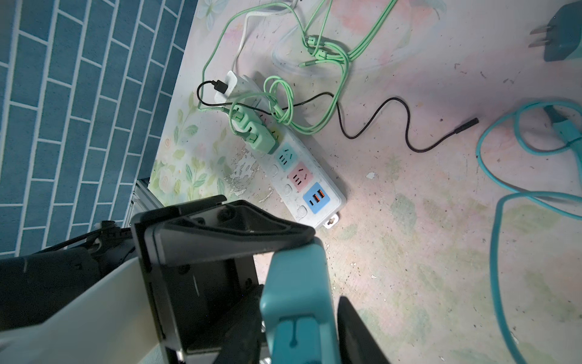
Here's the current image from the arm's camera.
Which of the pink-faced socket located at (299, 178) or the teal charger plug could a straight wire from the camera reach using the shorter length? Answer: The teal charger plug.
Which of the teal charger plug or the white power strip would a ball rolled straight from the camera at constant speed hit first, if aimed at each in turn? Answer: The teal charger plug.
If the white power strip were moved to the opposite side of the gripper, would it then be to the left of the gripper from the camera's view? Answer: Yes.
Gripper's trailing side when heading for the white power strip, camera view: left or right? Answer: Left.
